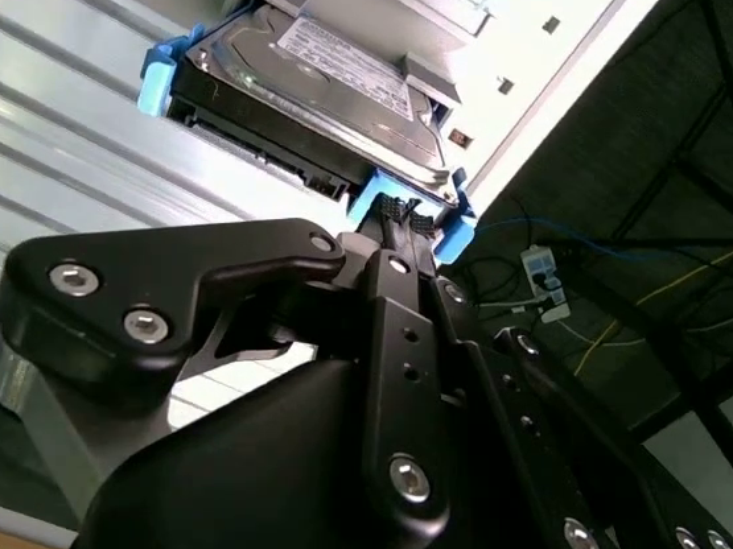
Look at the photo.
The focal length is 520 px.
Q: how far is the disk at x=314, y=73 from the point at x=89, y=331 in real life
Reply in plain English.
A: The Euclidean distance from the point at x=89, y=331 to the disk at x=314, y=73 measures 152 mm.
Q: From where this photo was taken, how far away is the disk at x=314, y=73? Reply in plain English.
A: The disk at x=314, y=73 appears at a camera distance of 193 mm.
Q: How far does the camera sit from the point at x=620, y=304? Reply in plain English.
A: The camera sees the point at x=620, y=304 at a depth of 1338 mm.
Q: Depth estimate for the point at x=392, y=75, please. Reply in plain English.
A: Measured from the camera, the point at x=392, y=75 is 259 mm away.
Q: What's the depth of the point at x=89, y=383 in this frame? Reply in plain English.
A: From the lens, the point at x=89, y=383 is about 69 mm away.
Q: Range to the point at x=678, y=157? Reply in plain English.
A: The z-distance from the camera to the point at x=678, y=157 is 1148 mm.
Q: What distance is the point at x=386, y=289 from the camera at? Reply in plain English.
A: In camera coordinates, the point at x=386, y=289 has a depth of 110 mm.
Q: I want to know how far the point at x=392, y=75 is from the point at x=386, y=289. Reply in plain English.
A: The real-world distance between the point at x=392, y=75 and the point at x=386, y=289 is approximately 181 mm.
